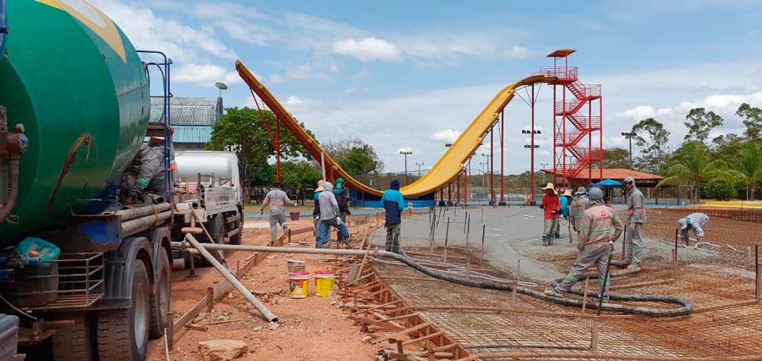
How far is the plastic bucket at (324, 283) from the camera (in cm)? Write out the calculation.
Opposite edges: (324, 270), (324, 297)
Actual span ≈ 37.2 cm
Apparent span = 297 − 270 = 27 px
Focal length ≈ 610 px
Distance from the camera = focal length × actual span / apparent span = 610 × 37.2 / 27 = 840.4 cm
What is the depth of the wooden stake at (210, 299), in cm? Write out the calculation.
Opposite edges: (210, 286), (209, 312)
Actual span ≈ 31.0 cm
Apparent span = √((210 − 209)² + (312 − 286)²) = 26 px
Distance from the camera = focal length × actual span / apparent span = 610 × 31.0 / 26 = 727.3 cm
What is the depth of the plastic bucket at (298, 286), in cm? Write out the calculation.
Opposite edges: (298, 271), (298, 298)
Actual span ≈ 36.9 cm
Apparent span = 298 − 271 = 27 px
Distance from the camera = focal length × actual span / apparent span = 610 × 36.9 / 27 = 833.7 cm
